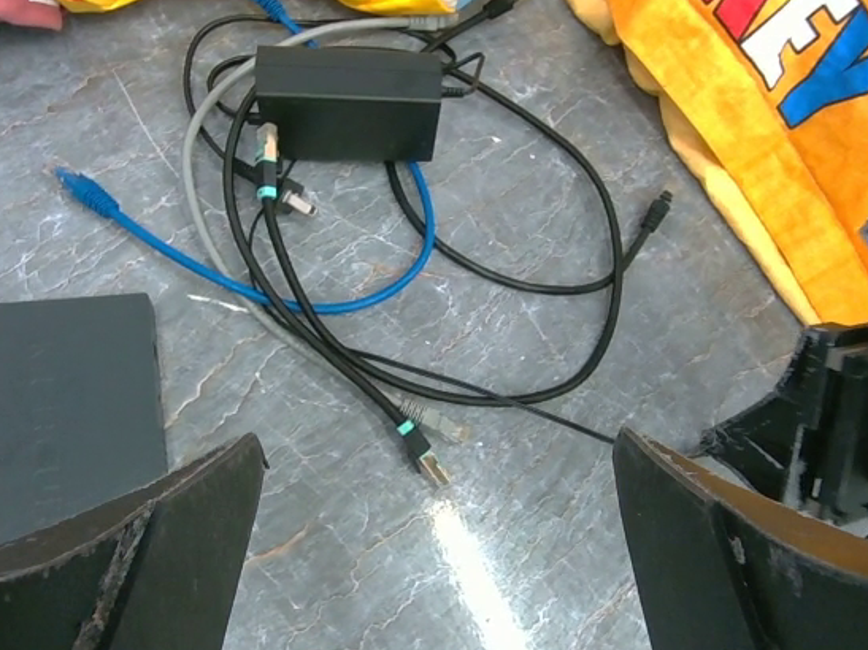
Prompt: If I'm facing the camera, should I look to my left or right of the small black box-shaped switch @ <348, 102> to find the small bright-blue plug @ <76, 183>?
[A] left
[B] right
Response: [B] right

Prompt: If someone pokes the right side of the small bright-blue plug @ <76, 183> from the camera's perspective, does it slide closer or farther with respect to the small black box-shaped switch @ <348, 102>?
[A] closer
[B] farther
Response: [B] farther

